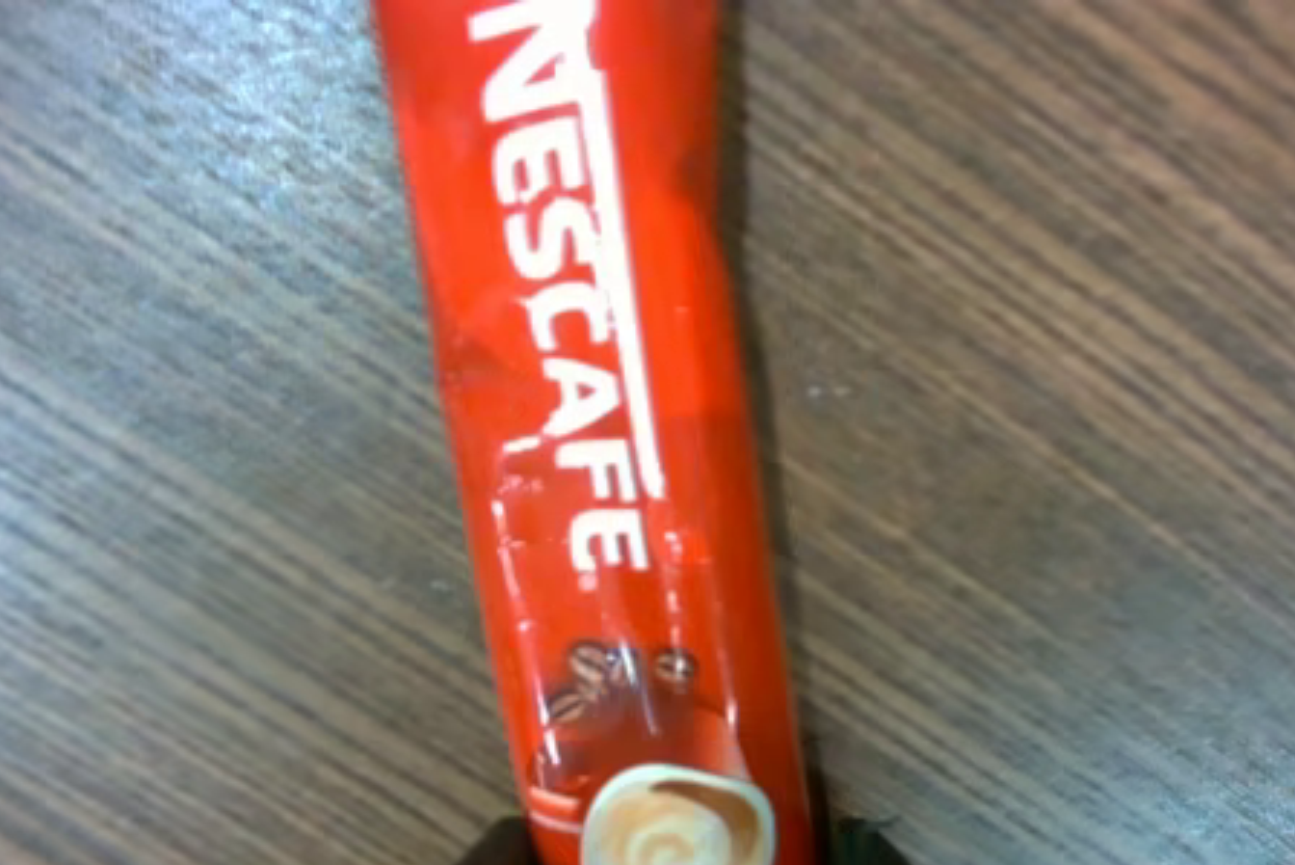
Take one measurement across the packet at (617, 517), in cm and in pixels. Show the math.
Physical span ≈ 2.6 cm
Endpoints: (469, 534), (759, 501)
Apparent span = √((759 − 469)² + (534 − 501)²) = 292 px
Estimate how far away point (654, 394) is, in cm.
7.8
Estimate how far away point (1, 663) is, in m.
0.095
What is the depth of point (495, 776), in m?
0.096
